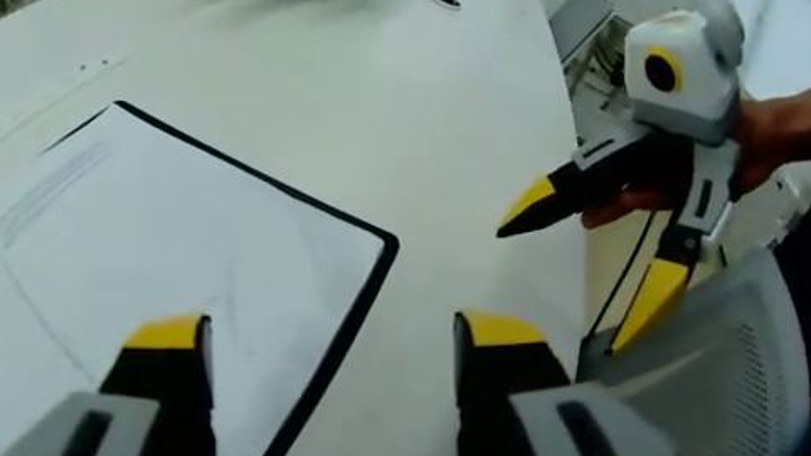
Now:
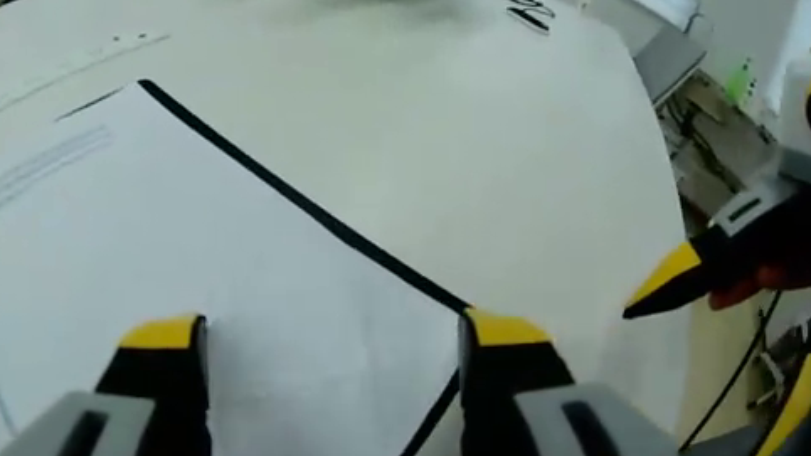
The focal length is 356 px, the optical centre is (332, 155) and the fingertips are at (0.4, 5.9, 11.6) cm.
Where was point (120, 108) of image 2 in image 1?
[107, 128]
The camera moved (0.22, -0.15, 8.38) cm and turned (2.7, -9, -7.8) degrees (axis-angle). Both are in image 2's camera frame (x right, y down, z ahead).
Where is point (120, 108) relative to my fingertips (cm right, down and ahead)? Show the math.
Match in image 1: (107, 128)
Lens distortion: too large to triangulate
Estimated depth: about 23.4 cm
Right of the camera: about -16.1 cm
Down from the camera: about -3.5 cm
Offset = (right, down, depth) - fingertips = (-16.1, -3.5, 23.4) - (0.4, 5.9, 11.6) = (-16.5, -9.4, 11.8) cm
Between the fingers? no
